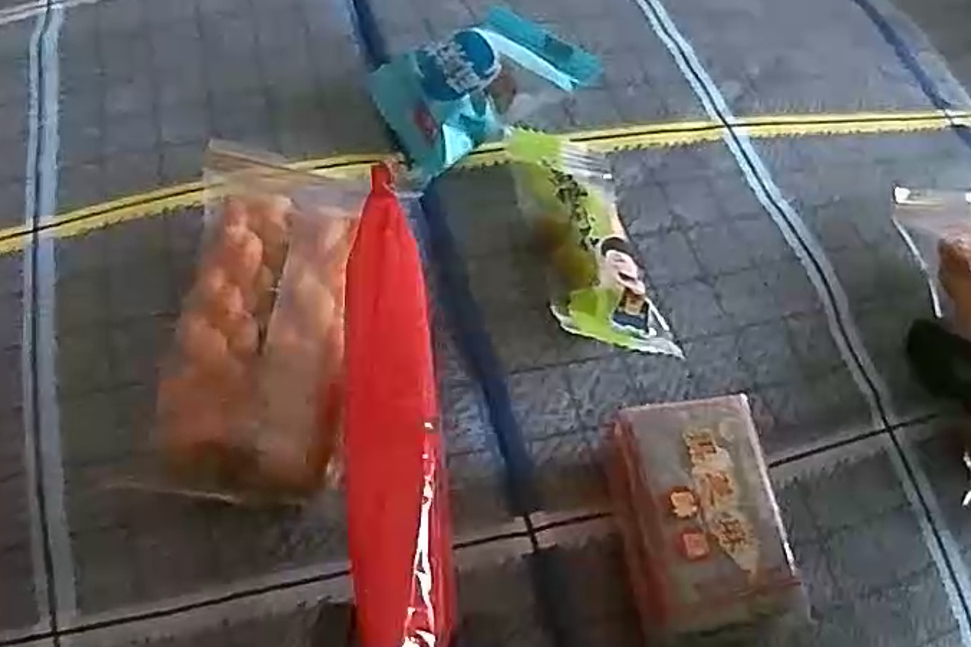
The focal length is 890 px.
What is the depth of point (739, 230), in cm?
23.5
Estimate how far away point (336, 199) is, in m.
0.210
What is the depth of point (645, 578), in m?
0.169
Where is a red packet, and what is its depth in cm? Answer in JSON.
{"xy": [397, 467], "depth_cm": 11.9}
